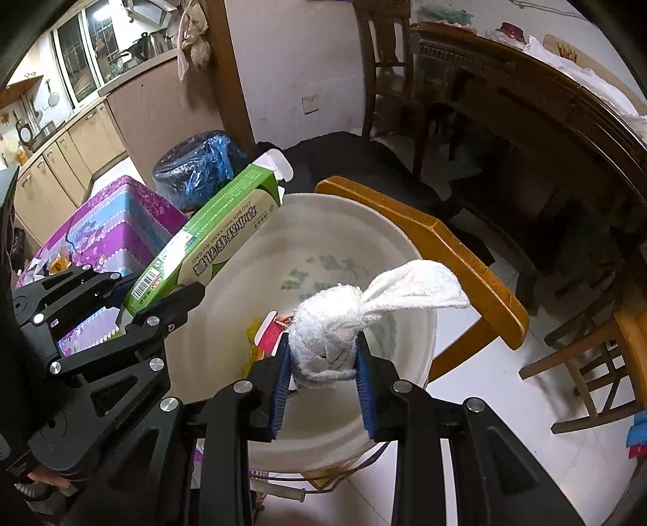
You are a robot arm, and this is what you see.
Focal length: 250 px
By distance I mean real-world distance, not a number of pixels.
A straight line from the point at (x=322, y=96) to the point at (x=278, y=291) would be 1110 millimetres long.
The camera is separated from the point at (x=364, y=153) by 992 millimetres.
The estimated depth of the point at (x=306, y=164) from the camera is 899 millimetres.
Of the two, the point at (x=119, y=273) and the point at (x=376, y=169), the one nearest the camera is the point at (x=119, y=273).
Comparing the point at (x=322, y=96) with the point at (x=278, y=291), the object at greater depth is the point at (x=322, y=96).
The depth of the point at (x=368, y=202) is 256 millimetres.
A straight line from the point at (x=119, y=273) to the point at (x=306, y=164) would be 890 millimetres long.
